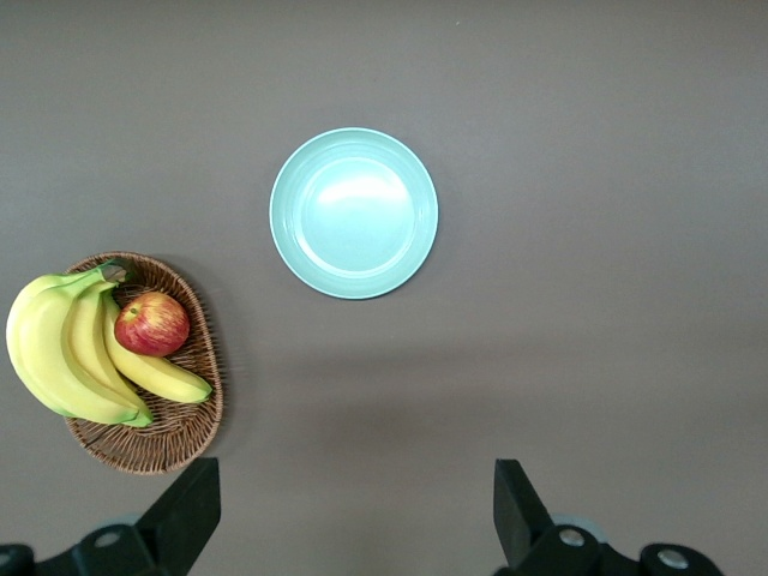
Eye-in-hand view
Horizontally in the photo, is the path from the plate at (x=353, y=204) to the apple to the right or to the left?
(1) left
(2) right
(1)
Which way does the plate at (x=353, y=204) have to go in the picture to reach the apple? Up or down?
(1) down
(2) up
(1)
